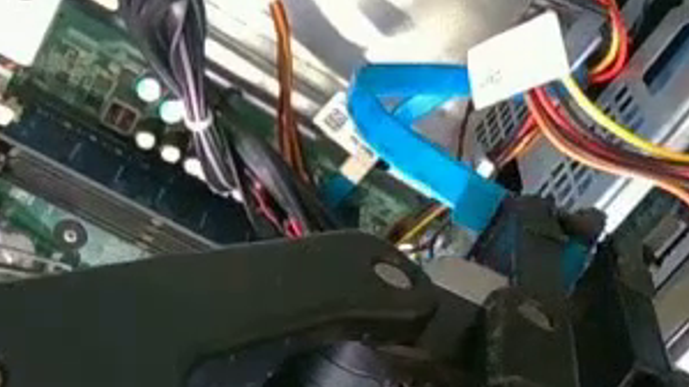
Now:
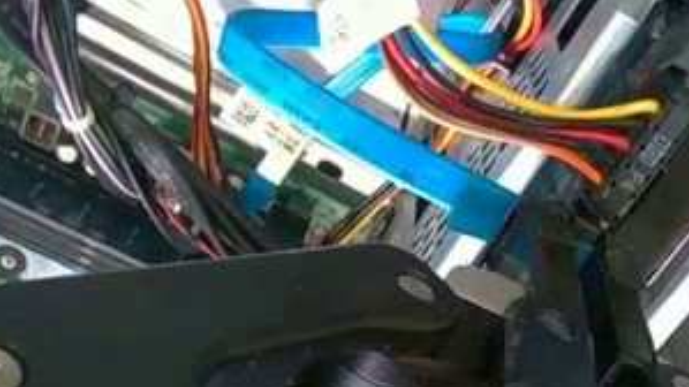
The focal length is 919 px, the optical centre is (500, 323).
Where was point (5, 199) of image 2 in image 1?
[89, 179]
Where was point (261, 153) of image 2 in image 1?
[346, 155]
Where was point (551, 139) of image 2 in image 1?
[667, 177]
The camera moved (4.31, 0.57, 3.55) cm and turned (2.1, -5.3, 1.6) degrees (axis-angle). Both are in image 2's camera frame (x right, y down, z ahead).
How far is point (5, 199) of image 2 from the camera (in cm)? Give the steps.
Same point in image 1: (89, 179)
Lens distortion: small
With the camera's turn undone = (89, 179) rotated by (-2.1, 5.3, -1.6) degrees = (186, 228)
Parallax in x = 186 − 5 = 181 px
Pixels from centre = 186 − 500 = -314 px
Depth = (focal length × move right − pixels from centre × move ahead) / parallax = (919 × 4.31 − (-314) × 3.55) / 181 = (3960.89 − (-1114.7)) / 181 = 5075.59 / 181 = 28.0 cm
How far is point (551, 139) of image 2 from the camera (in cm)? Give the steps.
Same point in image 1: (667, 177)
Lens distortion: small
With the camera's turn undone = (667, 177) rotated by (-2.1, 5.3, -1.6) degrees = (752, 203)
Parallax in x = 752 − 551 = 201 px
Pixels from centre = 752 − 500 = 252 px
Depth = (focal length × move right − pixels from centre × move ahead) / parallax = (919 × 4.31 − 252 × 3.55) / 201 = (3960.89 − 894.6) / 201 = 3066.29 / 201 = 15.3 cm
